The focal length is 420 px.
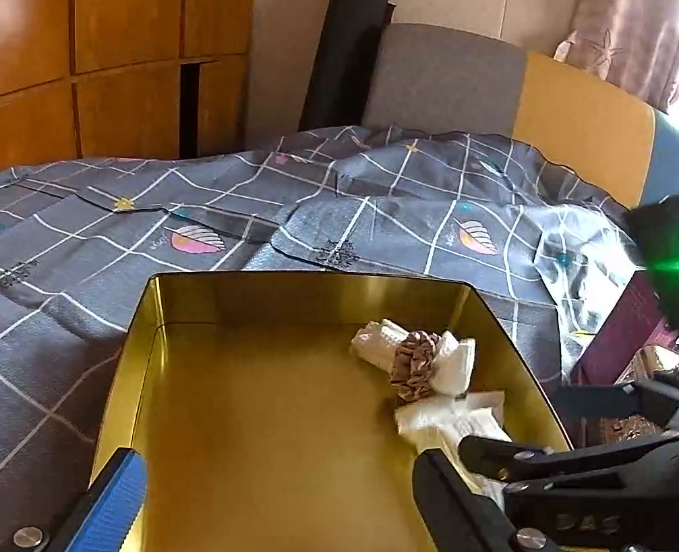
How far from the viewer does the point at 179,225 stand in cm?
46.5

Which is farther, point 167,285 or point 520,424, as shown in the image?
point 167,285

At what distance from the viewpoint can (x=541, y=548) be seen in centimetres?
6.5

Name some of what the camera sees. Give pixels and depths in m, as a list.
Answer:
- white printed packet (449, 430): 0.241 m
- grey checked cover (51, 285): 0.343 m
- gold tin tray (166, 353): 0.299 m
- brown scrunchie (412, 355): 0.290 m
- multicoloured headboard (522, 90): 0.900 m

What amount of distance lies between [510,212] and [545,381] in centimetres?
32.1

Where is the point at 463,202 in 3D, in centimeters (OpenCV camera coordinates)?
(17.5, -10.6, 55.9)

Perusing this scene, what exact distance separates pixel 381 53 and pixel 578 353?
91.3 cm

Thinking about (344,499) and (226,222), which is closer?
(344,499)

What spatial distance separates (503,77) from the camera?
0.911 metres

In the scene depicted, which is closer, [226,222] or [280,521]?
[280,521]

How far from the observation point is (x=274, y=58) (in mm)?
1304

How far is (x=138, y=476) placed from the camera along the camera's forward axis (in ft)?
0.320

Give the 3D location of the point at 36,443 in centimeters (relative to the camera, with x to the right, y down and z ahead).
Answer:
(-20.0, 10.7, 20.4)

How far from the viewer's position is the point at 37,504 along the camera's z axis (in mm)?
171

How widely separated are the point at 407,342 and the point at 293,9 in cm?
132.9

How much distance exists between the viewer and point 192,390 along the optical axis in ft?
0.902

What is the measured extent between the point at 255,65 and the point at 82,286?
1250 mm

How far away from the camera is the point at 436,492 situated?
0.316 feet
